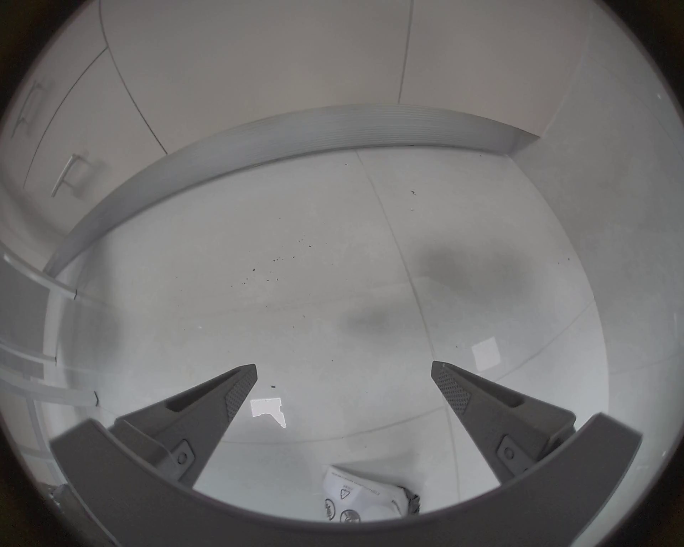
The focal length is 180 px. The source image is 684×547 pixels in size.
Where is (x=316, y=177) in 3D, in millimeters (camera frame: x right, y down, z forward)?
(-41, -167, 298)

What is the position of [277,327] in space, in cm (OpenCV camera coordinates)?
(-7.3, 6.2, 20.3)

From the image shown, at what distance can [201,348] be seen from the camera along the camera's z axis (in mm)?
190

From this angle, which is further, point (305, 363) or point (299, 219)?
point (299, 219)

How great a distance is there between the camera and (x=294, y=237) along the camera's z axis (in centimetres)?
25.0

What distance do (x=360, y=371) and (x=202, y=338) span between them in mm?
199

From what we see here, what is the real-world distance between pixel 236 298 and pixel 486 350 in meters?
0.329

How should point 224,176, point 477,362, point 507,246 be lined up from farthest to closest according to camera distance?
1. point 224,176
2. point 507,246
3. point 477,362

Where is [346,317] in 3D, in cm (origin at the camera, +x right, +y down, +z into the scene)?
(0.7, 5.0, 20.8)

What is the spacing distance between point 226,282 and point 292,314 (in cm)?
10.5

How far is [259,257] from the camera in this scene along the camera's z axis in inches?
9.40

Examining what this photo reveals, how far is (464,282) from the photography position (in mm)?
224

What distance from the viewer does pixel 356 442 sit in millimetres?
154

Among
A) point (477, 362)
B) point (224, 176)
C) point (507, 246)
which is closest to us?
point (477, 362)

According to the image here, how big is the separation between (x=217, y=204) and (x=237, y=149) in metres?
0.125

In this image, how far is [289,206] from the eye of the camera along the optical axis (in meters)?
0.272

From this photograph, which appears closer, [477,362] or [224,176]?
[477,362]

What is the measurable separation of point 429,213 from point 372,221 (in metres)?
0.098

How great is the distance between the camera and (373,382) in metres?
0.180

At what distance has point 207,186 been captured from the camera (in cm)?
30.2

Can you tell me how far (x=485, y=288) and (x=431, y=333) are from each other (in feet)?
0.366

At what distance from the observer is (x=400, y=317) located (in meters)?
0.208

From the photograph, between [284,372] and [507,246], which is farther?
[507,246]
